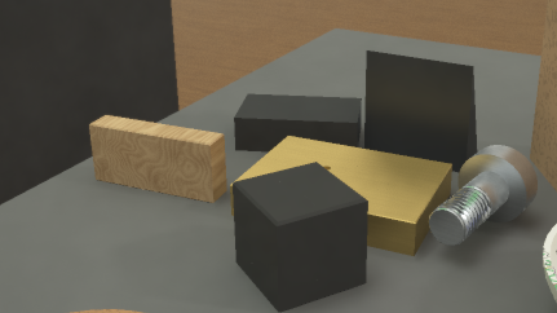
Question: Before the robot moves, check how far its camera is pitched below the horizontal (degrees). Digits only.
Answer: 25

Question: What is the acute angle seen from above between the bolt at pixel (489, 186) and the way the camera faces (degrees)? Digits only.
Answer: 40

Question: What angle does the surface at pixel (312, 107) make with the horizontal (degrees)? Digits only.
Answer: 0

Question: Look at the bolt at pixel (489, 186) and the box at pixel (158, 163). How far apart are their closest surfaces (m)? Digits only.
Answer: 0.122

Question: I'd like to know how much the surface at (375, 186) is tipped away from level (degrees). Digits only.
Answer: 0

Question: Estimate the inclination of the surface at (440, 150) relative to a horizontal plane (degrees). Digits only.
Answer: 90

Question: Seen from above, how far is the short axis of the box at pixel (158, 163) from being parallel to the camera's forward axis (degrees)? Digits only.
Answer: 24

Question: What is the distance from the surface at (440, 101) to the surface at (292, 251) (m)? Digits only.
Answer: 0.164

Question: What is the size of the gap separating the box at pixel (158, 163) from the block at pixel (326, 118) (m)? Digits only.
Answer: 0.053

